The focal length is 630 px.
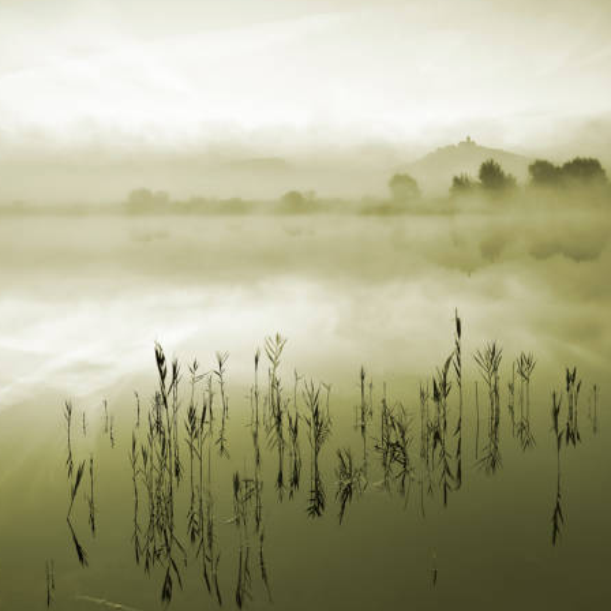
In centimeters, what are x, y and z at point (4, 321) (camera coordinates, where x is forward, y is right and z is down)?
(1812, -877, 46)

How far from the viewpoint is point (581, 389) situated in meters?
10.0

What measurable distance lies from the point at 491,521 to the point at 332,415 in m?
3.49

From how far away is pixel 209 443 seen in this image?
319 inches

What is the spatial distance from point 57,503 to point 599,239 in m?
50.1

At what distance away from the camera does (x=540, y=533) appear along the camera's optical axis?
18.6 feet

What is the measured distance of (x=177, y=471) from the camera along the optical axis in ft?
23.3

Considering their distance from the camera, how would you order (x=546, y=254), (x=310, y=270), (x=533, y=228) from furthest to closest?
(x=533, y=228) → (x=546, y=254) → (x=310, y=270)

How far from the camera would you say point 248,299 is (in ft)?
71.6

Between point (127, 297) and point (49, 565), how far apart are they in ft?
60.6

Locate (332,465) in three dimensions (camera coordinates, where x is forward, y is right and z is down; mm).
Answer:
(7417, 316, 1913)

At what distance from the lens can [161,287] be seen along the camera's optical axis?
2635 cm

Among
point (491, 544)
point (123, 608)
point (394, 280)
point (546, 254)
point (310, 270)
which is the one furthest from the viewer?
point (546, 254)

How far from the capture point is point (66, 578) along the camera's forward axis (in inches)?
199

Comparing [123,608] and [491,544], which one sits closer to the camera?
[123,608]

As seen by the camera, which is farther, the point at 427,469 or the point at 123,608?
the point at 427,469

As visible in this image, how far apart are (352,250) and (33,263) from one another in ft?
69.8

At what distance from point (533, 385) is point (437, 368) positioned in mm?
1672

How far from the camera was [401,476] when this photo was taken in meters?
7.01

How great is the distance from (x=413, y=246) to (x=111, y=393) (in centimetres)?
3823

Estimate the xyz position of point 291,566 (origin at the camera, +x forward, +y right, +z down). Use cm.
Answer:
(524, -12, 221)

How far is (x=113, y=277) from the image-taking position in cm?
3019
